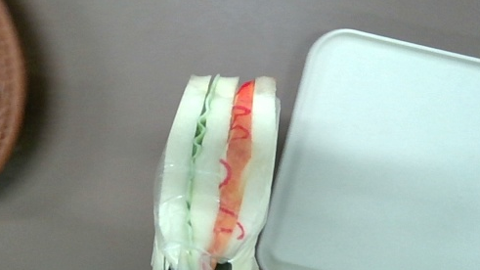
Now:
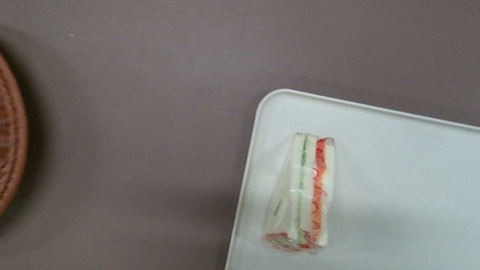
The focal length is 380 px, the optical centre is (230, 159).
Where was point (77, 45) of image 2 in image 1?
out of view
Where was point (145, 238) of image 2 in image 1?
hidden
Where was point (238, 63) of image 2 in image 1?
out of view
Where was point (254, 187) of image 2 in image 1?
[299, 152]
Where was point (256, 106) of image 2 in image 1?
[308, 50]
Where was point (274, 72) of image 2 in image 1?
[333, 7]
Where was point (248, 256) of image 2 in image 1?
[287, 234]
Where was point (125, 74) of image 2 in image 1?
[143, 6]
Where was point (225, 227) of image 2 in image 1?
hidden
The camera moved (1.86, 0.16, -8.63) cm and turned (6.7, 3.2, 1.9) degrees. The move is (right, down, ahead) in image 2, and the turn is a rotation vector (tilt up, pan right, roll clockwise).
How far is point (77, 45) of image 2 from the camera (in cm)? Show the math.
Same point in image 1: out of view, so can't triangulate
Depth ~ 46.3 cm
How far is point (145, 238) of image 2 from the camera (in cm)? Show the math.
Same point in image 1: hidden, so can't triangulate
Depth ~ 48.7 cm
